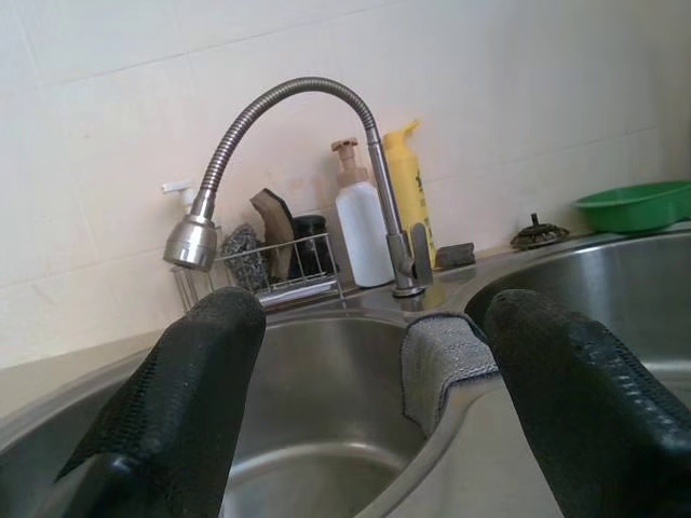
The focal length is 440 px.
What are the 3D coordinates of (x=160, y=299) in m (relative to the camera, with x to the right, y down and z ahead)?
(-0.260, 0.054, 0.608)

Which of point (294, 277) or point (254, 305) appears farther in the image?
point (294, 277)

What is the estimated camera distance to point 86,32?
557mm

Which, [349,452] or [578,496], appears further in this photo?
[349,452]

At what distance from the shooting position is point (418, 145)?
594mm

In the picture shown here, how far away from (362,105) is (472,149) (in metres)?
0.205

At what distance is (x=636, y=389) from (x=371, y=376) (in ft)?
1.371

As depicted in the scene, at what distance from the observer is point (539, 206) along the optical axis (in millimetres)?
623

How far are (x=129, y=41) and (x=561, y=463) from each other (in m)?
0.664

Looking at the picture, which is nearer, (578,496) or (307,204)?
(578,496)

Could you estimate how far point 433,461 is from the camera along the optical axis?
8.24 inches

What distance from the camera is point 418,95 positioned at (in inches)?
23.13

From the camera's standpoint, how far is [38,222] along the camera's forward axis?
585 mm

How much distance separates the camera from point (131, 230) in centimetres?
59.4

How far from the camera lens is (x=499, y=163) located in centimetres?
60.8

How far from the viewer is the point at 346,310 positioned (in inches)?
20.23

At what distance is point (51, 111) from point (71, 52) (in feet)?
0.264

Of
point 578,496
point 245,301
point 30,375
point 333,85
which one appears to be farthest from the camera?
point 30,375

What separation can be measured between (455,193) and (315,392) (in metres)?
0.324

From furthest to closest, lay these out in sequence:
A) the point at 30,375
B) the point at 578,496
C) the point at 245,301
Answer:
the point at 30,375, the point at 245,301, the point at 578,496

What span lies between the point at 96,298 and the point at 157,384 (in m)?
0.632

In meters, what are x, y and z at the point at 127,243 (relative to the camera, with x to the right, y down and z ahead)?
(-0.299, -0.024, 0.596)

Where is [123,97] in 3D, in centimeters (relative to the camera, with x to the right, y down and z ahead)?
(-29.3, -21.4, 57.1)
